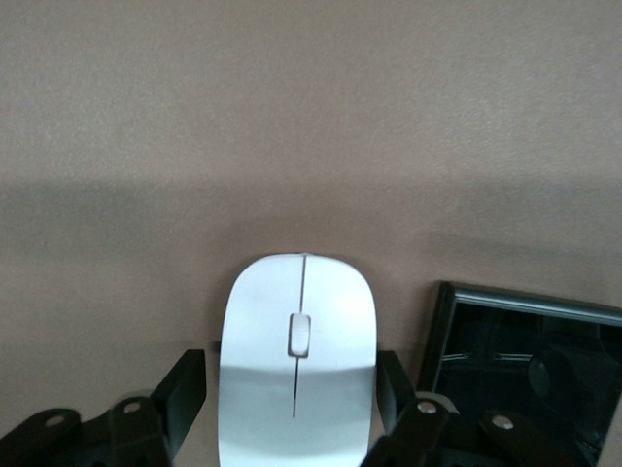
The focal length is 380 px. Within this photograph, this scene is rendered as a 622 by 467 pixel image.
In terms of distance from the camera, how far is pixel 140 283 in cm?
15.2

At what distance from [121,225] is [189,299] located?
39 millimetres

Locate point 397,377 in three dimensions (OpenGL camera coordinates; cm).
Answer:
(3.0, -5.0, -13.5)

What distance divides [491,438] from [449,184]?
85 mm

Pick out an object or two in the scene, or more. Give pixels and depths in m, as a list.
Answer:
- black phone [525, 360]: 0.141 m
- white mouse [297, 320]: 0.133 m

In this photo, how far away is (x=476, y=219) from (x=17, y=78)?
0.596 ft

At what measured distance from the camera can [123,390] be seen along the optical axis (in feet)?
0.527

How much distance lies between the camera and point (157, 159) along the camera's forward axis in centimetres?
14.4

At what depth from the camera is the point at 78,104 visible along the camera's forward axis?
0.141 m

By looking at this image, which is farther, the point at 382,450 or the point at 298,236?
the point at 298,236

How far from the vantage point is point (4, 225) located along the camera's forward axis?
15.0 cm

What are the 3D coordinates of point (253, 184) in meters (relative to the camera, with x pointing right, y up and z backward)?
(-0.023, 0.020, -0.144)

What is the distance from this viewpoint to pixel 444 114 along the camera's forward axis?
0.453 feet

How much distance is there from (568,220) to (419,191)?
5.8cm

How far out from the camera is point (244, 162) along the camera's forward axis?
5.63 inches

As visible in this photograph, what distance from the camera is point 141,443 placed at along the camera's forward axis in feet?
0.292

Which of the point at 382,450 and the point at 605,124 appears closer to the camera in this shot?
the point at 382,450
